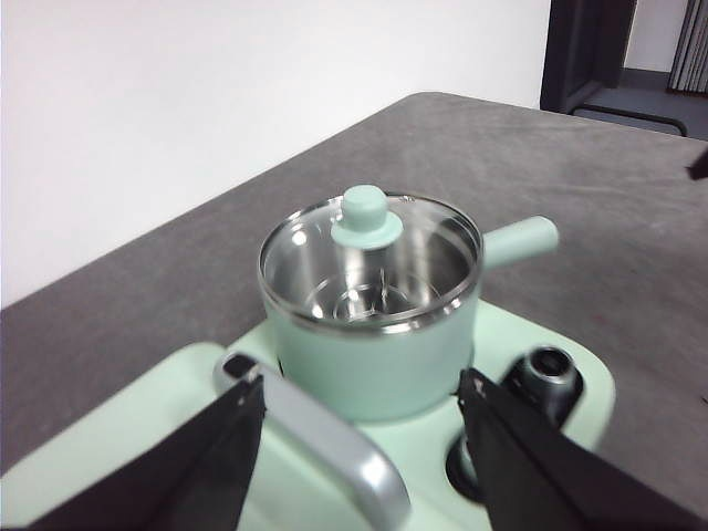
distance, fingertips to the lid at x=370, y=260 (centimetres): 23
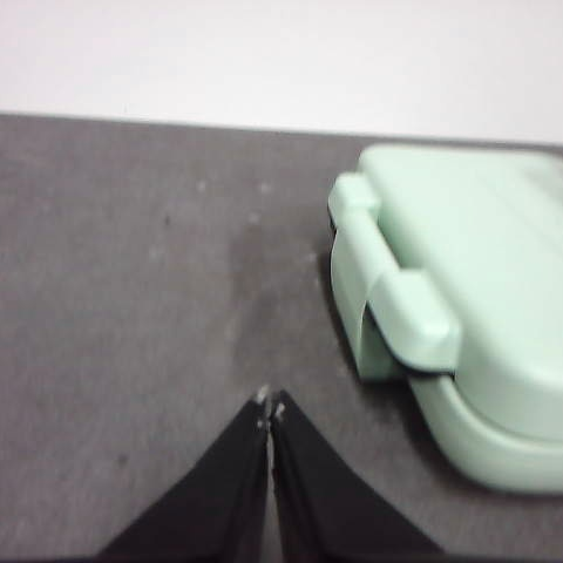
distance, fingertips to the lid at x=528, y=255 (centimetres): 19
